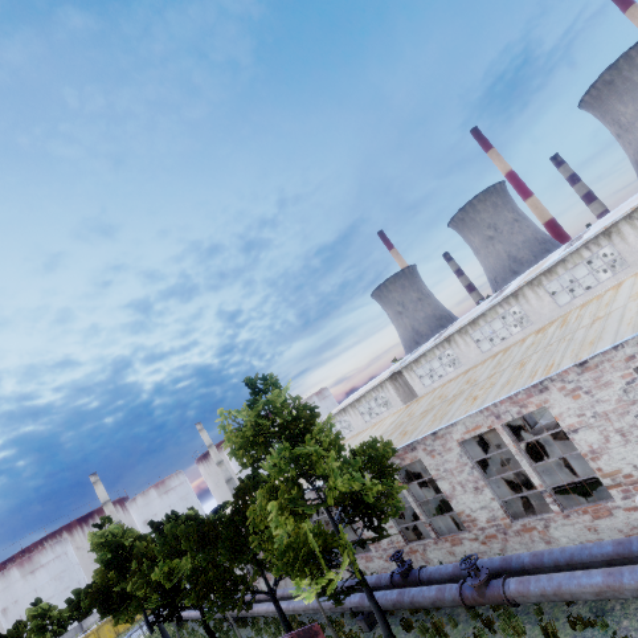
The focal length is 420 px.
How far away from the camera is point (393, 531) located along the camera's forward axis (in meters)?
18.6

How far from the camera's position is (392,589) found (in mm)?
16073

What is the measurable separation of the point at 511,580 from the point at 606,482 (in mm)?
3832

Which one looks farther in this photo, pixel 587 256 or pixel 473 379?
pixel 587 256

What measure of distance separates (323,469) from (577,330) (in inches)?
371

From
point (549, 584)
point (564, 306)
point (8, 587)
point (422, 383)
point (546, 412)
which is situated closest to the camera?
point (549, 584)

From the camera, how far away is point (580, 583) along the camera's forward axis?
9.38 meters

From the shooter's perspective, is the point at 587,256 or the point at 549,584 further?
the point at 587,256

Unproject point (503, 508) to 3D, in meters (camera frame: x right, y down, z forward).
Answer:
(6.40, 6.58, 14.28)

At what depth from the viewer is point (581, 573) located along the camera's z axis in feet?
31.1

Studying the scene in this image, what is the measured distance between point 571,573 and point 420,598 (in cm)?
546

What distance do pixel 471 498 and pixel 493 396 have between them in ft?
13.6

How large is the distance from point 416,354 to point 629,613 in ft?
117

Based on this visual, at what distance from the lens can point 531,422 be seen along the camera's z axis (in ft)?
85.8

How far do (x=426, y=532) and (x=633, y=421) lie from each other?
13696 millimetres

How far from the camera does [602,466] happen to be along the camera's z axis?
11444mm

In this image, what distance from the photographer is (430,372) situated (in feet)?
139

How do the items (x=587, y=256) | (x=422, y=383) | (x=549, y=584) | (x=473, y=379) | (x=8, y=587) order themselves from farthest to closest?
(x=8, y=587) → (x=422, y=383) → (x=587, y=256) → (x=473, y=379) → (x=549, y=584)

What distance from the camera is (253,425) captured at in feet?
45.4

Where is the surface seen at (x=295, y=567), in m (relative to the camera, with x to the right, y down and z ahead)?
(-0.60, 6.85, 11.78)

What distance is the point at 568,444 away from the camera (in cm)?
2014

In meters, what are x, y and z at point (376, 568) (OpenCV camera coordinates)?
(2.83, 12.00, 20.27)

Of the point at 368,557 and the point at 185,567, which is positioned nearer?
the point at 368,557
